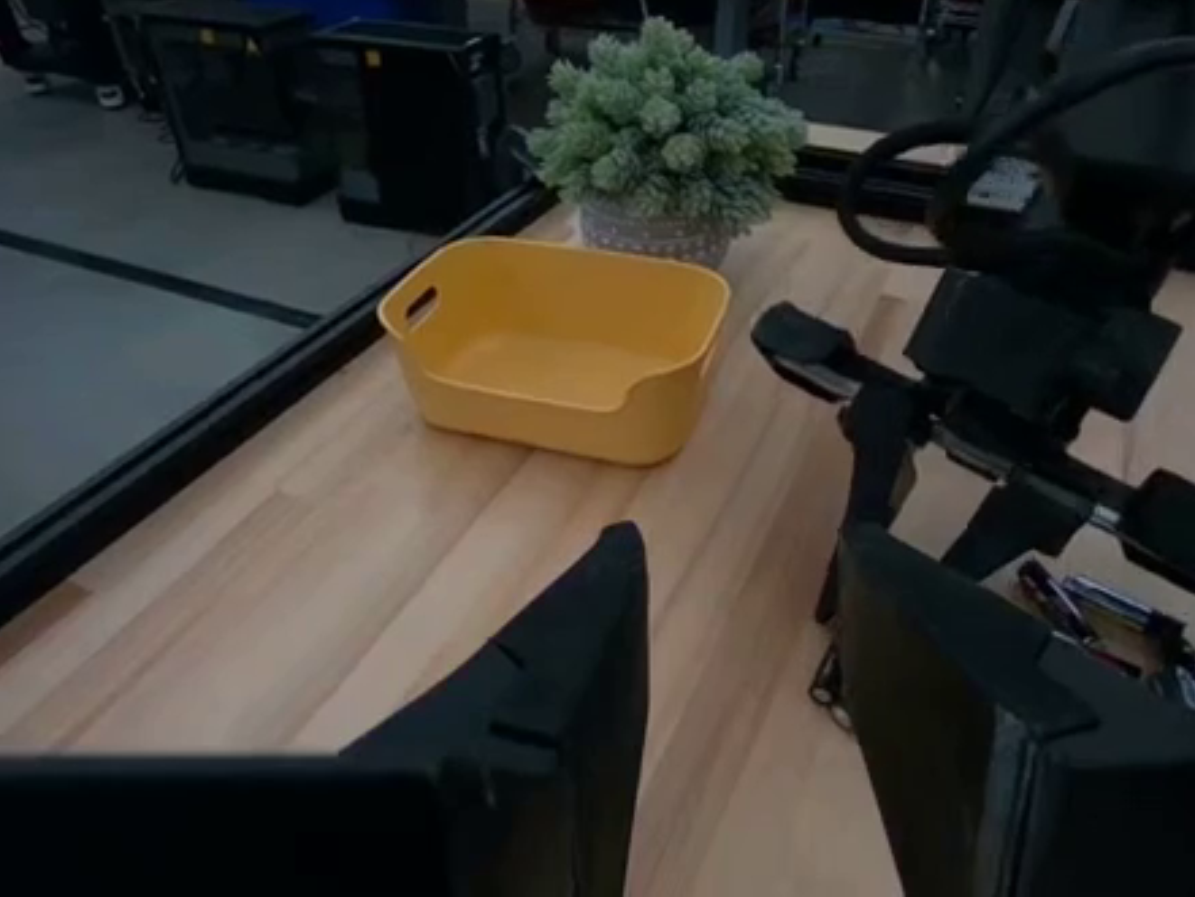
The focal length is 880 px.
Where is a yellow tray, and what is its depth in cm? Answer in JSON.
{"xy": [554, 337], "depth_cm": 48.1}
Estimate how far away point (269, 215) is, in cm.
265.5
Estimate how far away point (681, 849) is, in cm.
26.1
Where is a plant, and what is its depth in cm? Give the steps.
Position in the image: (662, 142)
Opposite edges: (551, 88), (793, 169)
Size in the image = sqrt((793 - 551)**2 + (169 - 88)**2) = 255 px
True size ~ 14.1 cm
Distance = focal length * true size / size in the image = 880 * 14.1 / 255 = 48.7 cm
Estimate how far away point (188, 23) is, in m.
2.54
